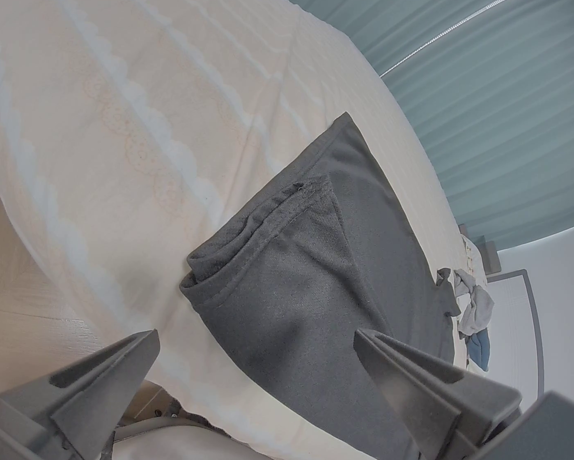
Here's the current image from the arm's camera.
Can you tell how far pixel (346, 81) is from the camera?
0.435 m

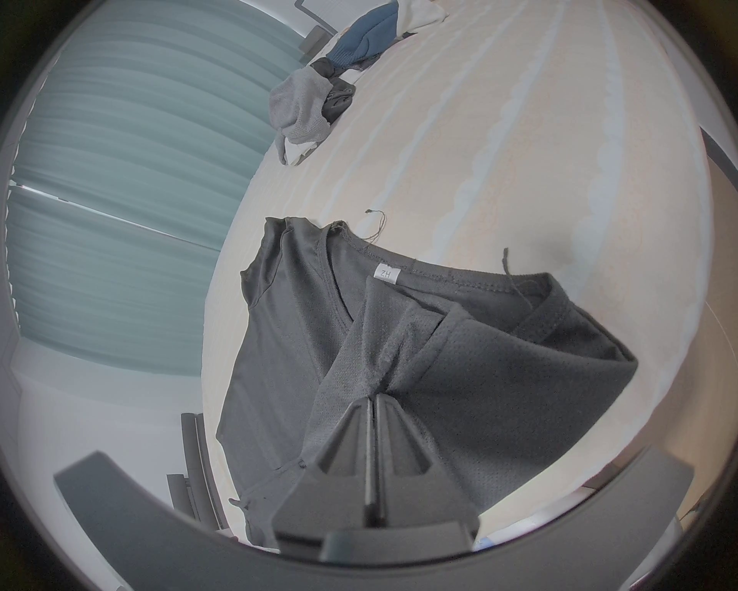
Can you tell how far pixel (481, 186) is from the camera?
0.106 m

